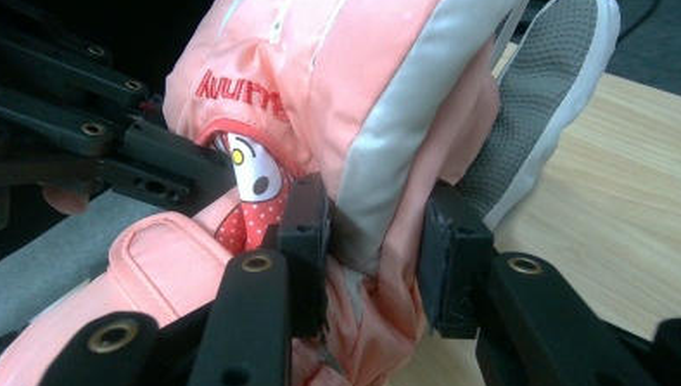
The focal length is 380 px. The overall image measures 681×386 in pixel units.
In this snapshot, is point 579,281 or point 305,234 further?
point 579,281

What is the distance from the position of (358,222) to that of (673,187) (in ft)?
1.05

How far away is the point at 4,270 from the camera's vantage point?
4.463 feet

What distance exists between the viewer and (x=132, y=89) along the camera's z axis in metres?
0.13

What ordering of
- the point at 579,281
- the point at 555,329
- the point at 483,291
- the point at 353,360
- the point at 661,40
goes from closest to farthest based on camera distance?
1. the point at 555,329
2. the point at 483,291
3. the point at 353,360
4. the point at 579,281
5. the point at 661,40

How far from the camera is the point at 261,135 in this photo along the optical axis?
10.1 centimetres

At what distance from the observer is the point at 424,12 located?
0.07 meters

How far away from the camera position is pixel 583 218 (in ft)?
0.97

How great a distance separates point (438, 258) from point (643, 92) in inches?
15.14

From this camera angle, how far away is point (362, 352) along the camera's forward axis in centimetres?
10.0

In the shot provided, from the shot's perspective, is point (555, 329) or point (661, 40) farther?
point (661, 40)

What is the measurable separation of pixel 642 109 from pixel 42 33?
1.405 ft

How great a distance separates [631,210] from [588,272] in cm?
6.5

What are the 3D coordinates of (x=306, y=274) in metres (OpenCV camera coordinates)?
(-0.007, 0.016, 0.075)

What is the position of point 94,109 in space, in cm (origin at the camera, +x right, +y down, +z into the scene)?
(-8.8, -3.0, 13.1)

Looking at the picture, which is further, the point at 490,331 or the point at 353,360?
the point at 353,360

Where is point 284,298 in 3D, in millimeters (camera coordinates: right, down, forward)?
(-9, 17, 61)

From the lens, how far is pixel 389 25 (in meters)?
0.08

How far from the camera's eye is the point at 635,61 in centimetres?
118.3

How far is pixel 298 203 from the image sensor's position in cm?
8.7

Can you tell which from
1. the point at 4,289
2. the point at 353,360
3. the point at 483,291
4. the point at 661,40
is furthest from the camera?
the point at 4,289

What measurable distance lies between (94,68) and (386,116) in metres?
0.11
